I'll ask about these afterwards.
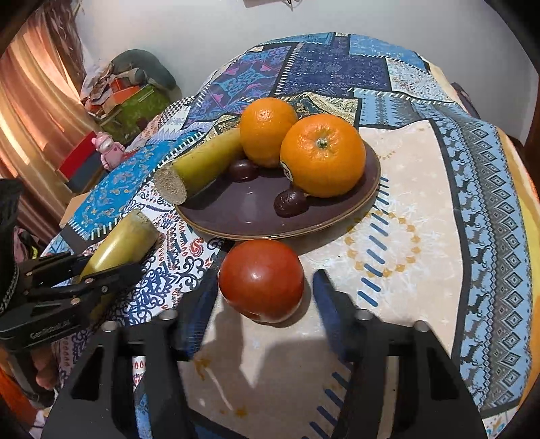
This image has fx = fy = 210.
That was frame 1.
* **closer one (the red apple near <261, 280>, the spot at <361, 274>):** red apple near <261, 280>
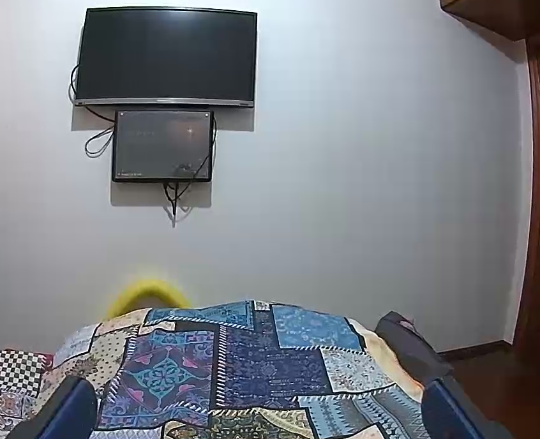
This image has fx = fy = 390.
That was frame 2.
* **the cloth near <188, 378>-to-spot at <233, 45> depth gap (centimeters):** 86.1
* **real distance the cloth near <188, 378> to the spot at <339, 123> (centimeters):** 138.0
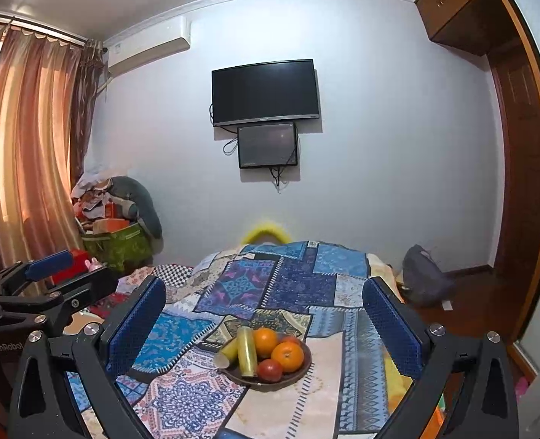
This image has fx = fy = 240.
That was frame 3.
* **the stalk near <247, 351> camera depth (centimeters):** 40.4
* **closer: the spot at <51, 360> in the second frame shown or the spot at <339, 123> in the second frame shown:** spot at <51, 360> in the second frame shown
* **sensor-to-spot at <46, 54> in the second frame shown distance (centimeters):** 137.7
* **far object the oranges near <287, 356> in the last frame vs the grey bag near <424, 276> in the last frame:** grey bag
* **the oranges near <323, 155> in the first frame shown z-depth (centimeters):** 12.5
